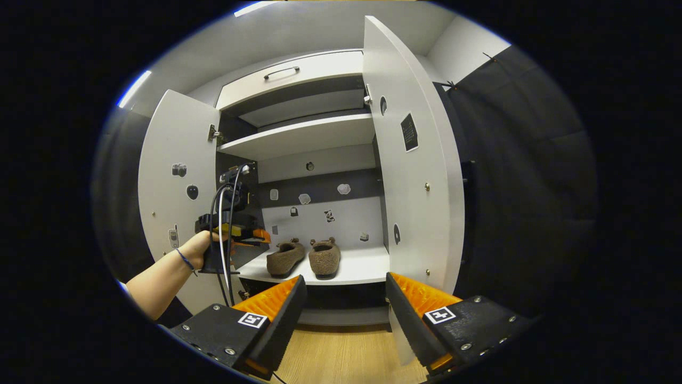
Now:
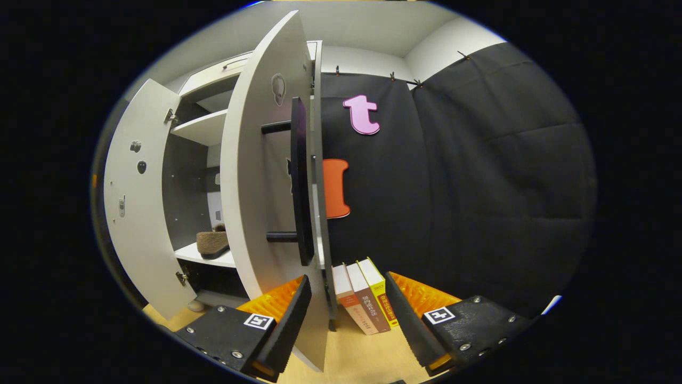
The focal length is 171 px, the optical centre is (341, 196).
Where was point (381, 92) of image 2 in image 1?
hidden
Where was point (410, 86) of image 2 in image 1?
[445, 88]
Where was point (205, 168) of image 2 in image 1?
[258, 184]
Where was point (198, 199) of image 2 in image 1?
[255, 216]
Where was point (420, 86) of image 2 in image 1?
[454, 88]
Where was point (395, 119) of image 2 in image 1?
hidden
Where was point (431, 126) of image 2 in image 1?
[472, 131]
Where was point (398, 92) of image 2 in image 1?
hidden
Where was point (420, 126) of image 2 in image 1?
[461, 131]
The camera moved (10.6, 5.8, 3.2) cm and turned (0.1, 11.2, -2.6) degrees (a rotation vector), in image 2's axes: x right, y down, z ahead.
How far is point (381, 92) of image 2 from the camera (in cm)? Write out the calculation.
Match in image 1: hidden, so can't triangulate
Depth by eye ≈ 83.7 cm
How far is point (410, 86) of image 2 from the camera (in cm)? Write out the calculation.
Match in image 1: (445, 88)
Lens distortion: too large to triangulate
Depth by eye ≈ 91.1 cm
